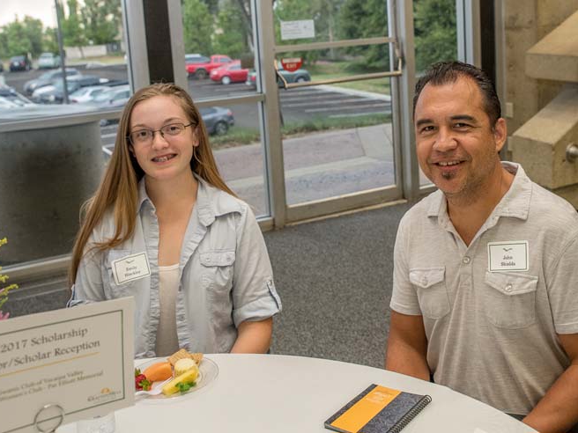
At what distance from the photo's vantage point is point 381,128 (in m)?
5.74

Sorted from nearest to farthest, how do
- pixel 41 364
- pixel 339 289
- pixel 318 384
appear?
pixel 41 364, pixel 318 384, pixel 339 289

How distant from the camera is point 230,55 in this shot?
16.5 ft

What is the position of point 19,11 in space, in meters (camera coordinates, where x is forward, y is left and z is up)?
(4.41, 1.52, 1.16)

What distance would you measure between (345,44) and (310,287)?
6.43ft

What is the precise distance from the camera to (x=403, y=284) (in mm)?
1875

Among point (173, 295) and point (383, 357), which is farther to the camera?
point (383, 357)

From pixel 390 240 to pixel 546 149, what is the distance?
111 centimetres

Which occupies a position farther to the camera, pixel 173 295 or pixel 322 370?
pixel 173 295

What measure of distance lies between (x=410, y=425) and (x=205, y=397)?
42 centimetres

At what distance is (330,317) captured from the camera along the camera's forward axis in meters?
3.80

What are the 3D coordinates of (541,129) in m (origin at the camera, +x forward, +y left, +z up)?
(4.95, -1.61, 0.55)

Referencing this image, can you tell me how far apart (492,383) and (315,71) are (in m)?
3.83

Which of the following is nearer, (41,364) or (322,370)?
(41,364)

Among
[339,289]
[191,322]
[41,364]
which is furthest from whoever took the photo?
[339,289]

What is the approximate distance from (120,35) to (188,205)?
9.17ft

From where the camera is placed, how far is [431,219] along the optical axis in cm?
184

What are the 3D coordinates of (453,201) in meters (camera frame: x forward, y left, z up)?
(1.78, -0.38, 0.03)

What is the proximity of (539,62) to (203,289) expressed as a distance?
3780 mm

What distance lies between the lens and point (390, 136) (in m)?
5.76

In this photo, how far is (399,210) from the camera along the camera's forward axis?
18.2 ft

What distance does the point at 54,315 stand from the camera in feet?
4.03

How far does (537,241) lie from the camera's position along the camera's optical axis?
1.67 metres
